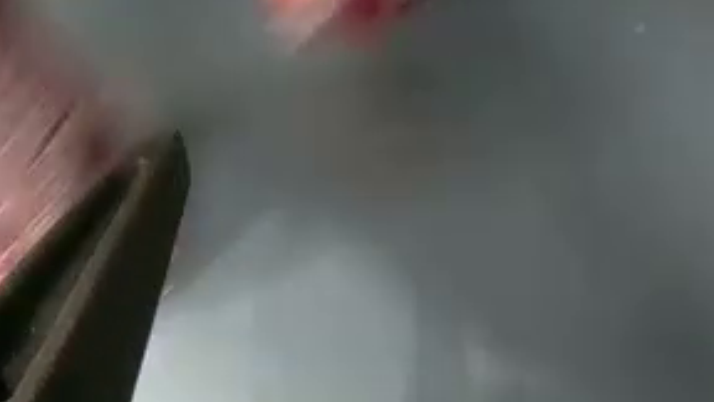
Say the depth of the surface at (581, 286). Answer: 30.7 cm
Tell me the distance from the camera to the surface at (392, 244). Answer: 31.8 cm
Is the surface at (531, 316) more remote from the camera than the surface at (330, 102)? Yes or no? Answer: no
